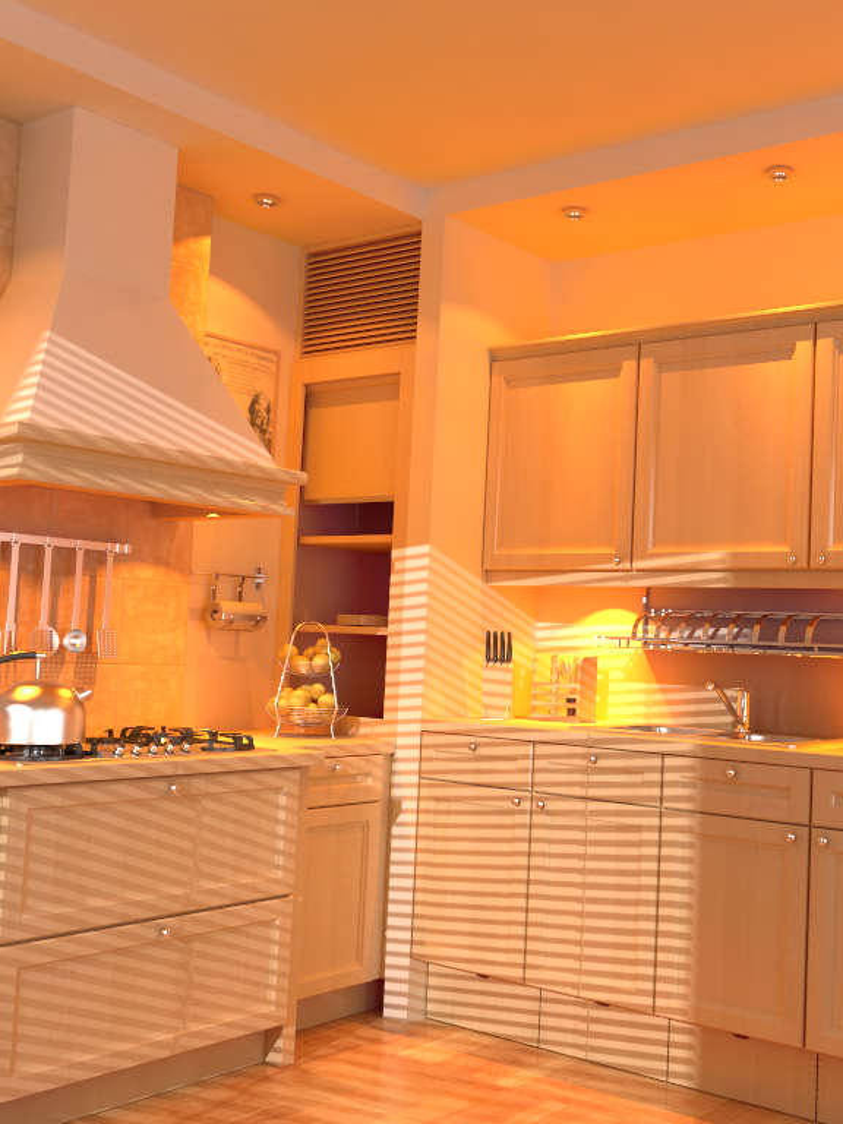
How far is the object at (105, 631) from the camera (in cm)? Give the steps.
Edge pixels: (107, 550), (107, 659)
Real size ≈ 31.7 cm
Size in pixels = 659 - 550 = 109 px
Focal length ≈ 1300 px
Distance = focal length * real size / size in pixels = 1300 * 31.7 / 109 = 378.1 cm
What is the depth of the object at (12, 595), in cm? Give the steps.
Edge pixels: (13, 540), (10, 651)
Real size ≈ 30.5 cm
Size in pixels = sqrt((13 - 10)^2 + (651 - 540)^2) = 111 px
Distance = focal length * real size / size in pixels = 1300 * 30.5 / 111 = 357.2 cm
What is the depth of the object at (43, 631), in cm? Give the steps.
Edge pixels: (45, 545), (52, 653)
Real size ≈ 30.2 cm
Size in pixels = sqrt((52 - 45)^2 + (653 - 545)^2) = 108 px
Distance = focal length * real size / size in pixels = 1300 * 30.2 / 108 = 363.5 cm
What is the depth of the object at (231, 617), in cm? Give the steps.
Edge pixels: (204, 613), (267, 617)
Real size ≈ 20.9 cm
Size in pixels = sqrt((267 - 204)^2 + (617 - 613)^2) = 63 px
Distance = focal length * real size / size in pixels = 1300 * 20.9 / 63 = 431.3 cm
